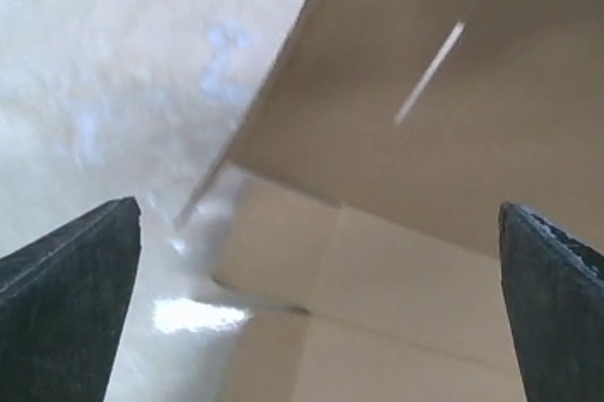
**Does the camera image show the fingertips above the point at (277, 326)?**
yes

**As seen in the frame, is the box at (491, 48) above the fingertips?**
yes

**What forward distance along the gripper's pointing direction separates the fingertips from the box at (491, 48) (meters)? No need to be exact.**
around 0.14 m

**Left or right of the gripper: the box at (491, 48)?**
right

